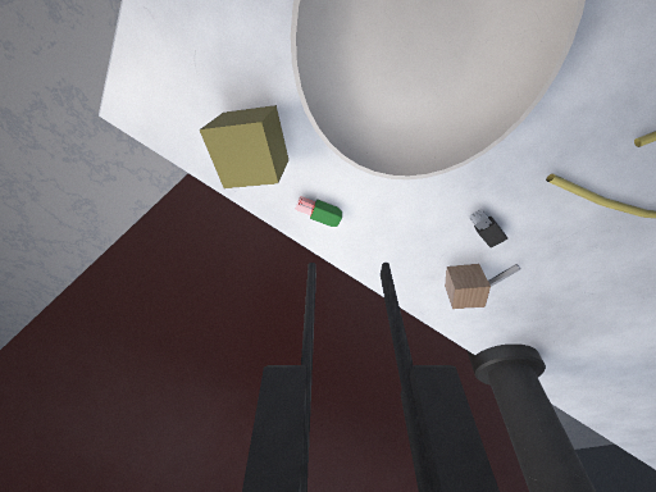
<question>What's the z-distance of the cube at 246,146 from the camera?
[a] 17.4cm [b] 52.7cm [c] 30.3cm [d] 10.0cm</question>
<answer>[a]</answer>
<question>Is the spot at 654,151 nearer to the point the photo was taken from than the spot at 13,53?
[a] Yes [b] No</question>
<answer>[a]</answer>
<question>If you measured straight from the cube at 246,146 to the bowl at 424,76 with a ruler, what would you get?
[a] 12.4cm [b] 7.9cm</question>
<answer>[a]</answer>
<question>For this image, determine the depth of the plug at 320,212.
[a] 23.5cm [b] 5.1cm [c] 50.4cm [d] 10.9cm</question>
<answer>[a]</answer>
<question>camera to the spot at 586,209 distance pls
[a] 15.5cm [b] 10.5cm [c] 23.0cm</question>
<answer>[c]</answer>
